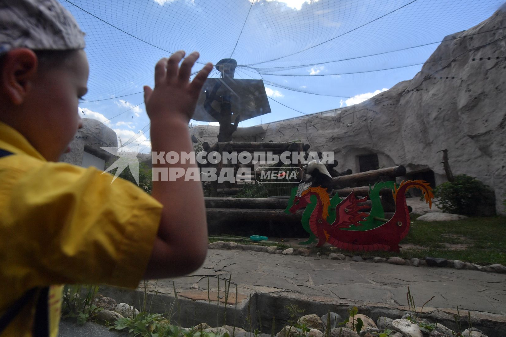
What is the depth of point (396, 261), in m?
4.180
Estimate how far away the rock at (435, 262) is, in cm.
402.0
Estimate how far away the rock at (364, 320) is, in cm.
215.4
